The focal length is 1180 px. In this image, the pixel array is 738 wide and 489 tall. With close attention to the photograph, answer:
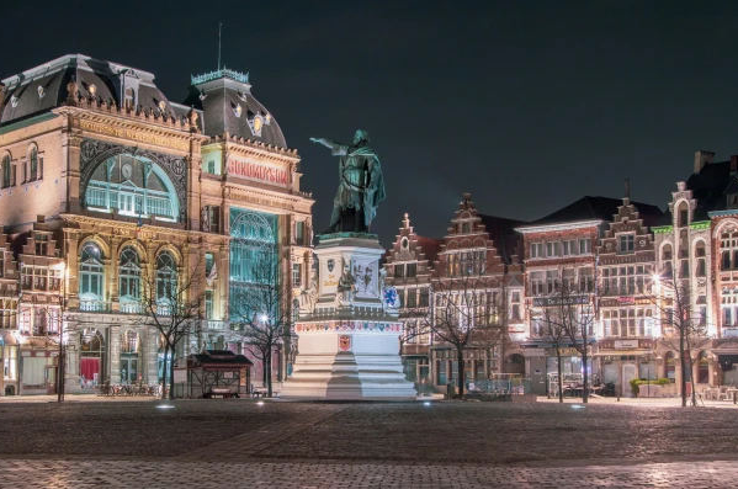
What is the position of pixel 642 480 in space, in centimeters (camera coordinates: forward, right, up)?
(1499, 344, -298)

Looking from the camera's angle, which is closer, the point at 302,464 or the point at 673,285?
the point at 302,464

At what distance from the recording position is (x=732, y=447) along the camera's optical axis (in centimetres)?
2110

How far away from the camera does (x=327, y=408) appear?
35.4 meters

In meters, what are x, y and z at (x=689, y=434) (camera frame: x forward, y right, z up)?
(25.10, 6.73, -3.99)

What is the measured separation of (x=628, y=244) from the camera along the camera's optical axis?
7962 cm

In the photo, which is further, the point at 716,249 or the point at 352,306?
the point at 716,249

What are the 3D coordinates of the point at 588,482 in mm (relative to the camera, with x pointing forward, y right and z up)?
(14757, 2718, -2950)

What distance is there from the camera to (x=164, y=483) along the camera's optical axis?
14.6 metres

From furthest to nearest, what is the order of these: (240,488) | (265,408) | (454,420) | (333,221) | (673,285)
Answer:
(673,285) → (333,221) → (265,408) → (454,420) → (240,488)

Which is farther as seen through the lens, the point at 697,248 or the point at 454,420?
the point at 697,248

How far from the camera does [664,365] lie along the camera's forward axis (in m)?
77.4

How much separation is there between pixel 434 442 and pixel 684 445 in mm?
4493

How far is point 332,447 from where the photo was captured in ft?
66.9

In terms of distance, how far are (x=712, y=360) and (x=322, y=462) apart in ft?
198

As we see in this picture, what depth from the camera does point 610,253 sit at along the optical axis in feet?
263

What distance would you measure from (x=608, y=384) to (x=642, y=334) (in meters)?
7.25

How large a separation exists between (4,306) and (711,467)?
65.6 m

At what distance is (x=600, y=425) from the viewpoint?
28.4m

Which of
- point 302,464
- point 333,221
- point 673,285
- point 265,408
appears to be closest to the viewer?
point 302,464

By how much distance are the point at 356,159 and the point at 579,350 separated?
3234 cm

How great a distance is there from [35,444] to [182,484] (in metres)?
7.86

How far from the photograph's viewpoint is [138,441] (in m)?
22.0
